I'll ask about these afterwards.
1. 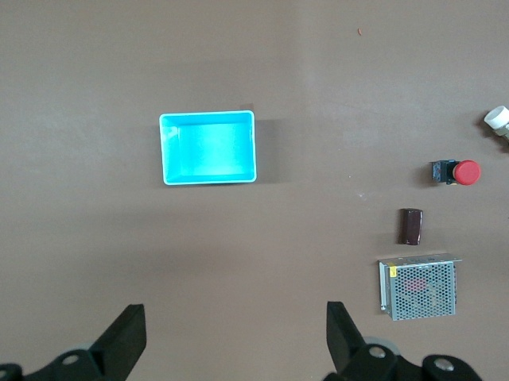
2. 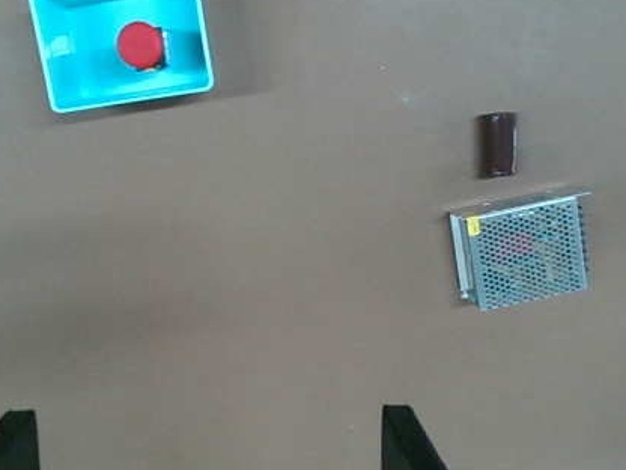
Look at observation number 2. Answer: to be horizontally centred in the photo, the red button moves right.
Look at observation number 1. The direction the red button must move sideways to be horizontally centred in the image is left.
